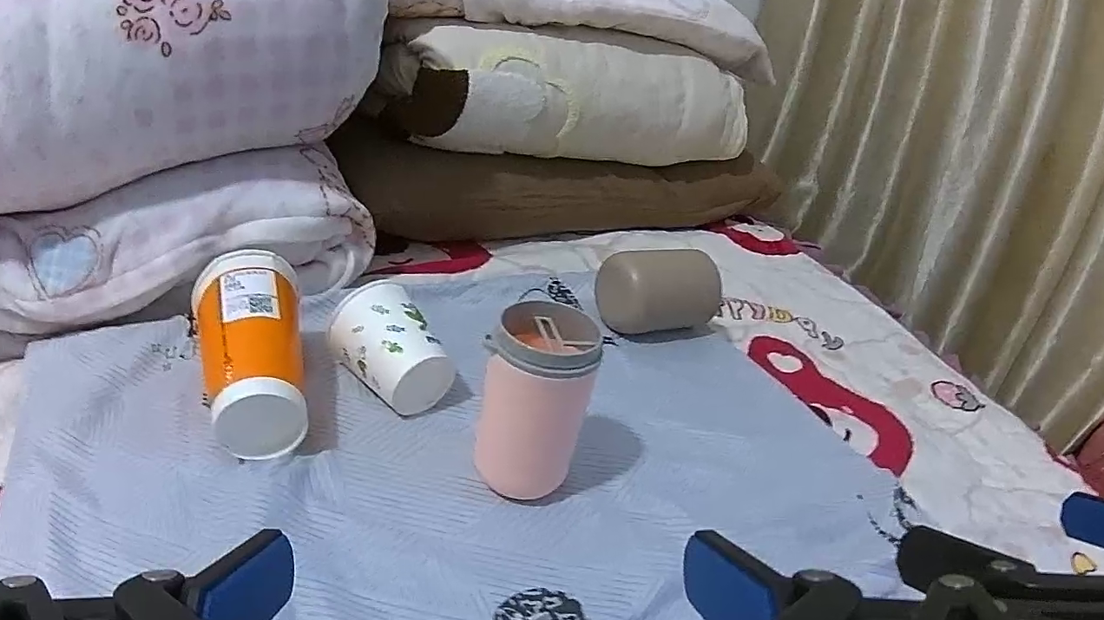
Q1. Which way does the pale blue cloth at pixel 437,596 have to go in the picture to reach the white paper cup at pixel 379,334? Up or down?
A1. up

Q2. Which is it in the photo: is the white paper cup at pixel 379,334 to the left or to the right of the pink cup at pixel 548,349?
A2. left

Q3. For grasp planning: is the width of the white paper cup at pixel 379,334 more than 1.4 in? Answer yes or no.
A3. Yes.

Q4. The pale blue cloth at pixel 437,596 doesn't move. Which direction in the frame, up or down, does the pink cup at pixel 548,349 have to travel to reach it?
A4. down

Q5. Is the width of the pink cup at pixel 548,349 shorter than 1 in? Answer yes or no.
A5. No.

